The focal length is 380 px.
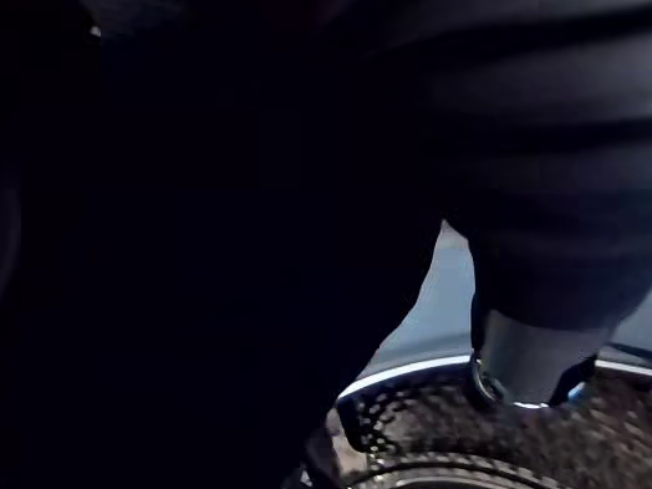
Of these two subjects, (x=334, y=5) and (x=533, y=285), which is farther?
(x=533, y=285)

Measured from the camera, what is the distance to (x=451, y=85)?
0.058 metres

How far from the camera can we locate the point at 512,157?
0.207 feet

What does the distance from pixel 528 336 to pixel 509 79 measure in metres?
0.074

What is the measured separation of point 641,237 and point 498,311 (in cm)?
4.0

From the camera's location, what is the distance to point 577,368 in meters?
0.114

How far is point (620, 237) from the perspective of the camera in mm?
68

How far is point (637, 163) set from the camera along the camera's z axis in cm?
5.8

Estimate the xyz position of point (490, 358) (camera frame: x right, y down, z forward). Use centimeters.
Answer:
(6.2, 4.3, 13.6)

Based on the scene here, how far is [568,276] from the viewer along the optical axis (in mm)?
80

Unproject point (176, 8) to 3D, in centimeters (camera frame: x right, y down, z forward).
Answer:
(-3.1, -4.9, 8.3)

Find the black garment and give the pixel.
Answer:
[192,261]

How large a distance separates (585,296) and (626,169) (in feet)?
0.123

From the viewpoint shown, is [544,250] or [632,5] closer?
[632,5]

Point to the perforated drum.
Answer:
(528,472)

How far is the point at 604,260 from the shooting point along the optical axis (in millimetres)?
73

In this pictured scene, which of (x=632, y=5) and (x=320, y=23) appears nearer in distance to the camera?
(x=632, y=5)

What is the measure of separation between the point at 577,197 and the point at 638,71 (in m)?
0.022

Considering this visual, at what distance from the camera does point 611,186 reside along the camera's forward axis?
0.061 meters
